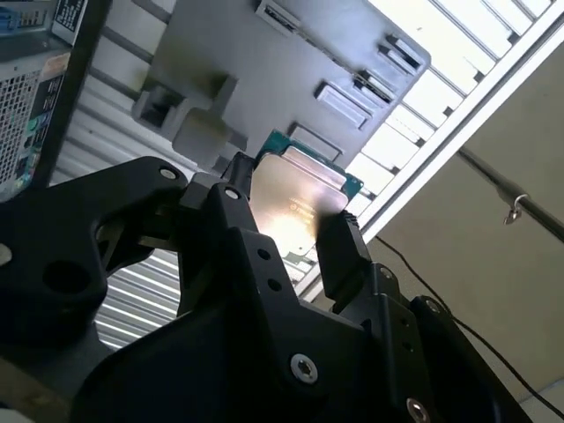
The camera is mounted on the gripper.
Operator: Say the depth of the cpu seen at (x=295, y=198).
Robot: 15 centimeters.
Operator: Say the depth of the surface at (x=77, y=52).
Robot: 30 centimeters.
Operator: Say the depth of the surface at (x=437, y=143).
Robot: 37 centimeters.
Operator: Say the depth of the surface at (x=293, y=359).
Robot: 6 centimeters.
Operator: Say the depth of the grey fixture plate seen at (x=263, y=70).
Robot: 32 centimeters.
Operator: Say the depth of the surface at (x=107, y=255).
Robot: 9 centimeters.
